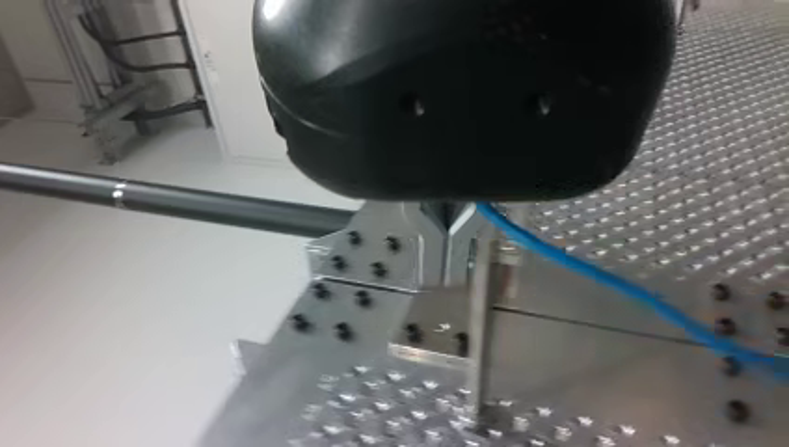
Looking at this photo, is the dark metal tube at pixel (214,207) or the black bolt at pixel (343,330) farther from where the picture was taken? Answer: dark metal tube
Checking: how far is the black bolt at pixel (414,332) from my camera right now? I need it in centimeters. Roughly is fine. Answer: 33
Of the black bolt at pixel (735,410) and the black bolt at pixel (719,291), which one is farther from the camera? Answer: black bolt at pixel (719,291)
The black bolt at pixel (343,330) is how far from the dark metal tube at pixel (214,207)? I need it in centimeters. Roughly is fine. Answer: 25
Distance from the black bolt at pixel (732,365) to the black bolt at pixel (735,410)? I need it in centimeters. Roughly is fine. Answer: 3
